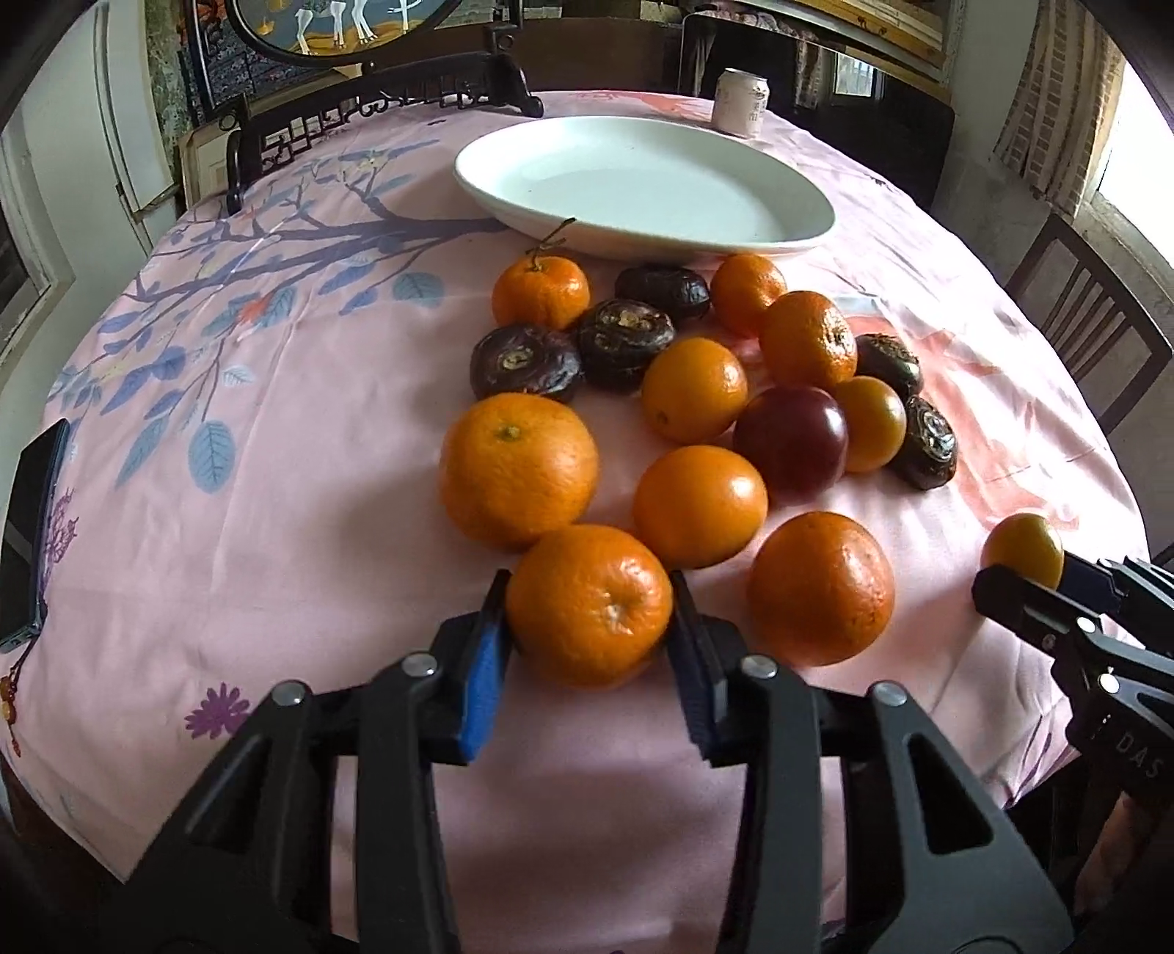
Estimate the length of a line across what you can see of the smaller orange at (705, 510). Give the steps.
True span: about 3.4 cm
Endpoints: (657, 460), (741, 549)
Span in the image = sqrt((741 - 657)^2 + (549 - 460)^2) = 122 px
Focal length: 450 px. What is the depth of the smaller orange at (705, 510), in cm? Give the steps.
Distance = focal length * true span / span in the image = 450 * 3.4 / 122 = 12.5 cm
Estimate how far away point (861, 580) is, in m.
0.096
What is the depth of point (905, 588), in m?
0.129
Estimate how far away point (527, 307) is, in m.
0.168
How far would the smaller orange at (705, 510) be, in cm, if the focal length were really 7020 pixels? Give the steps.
Distance = focal length * true span / span in the image = 7020 * 3.4 / 122 = 195.6 cm
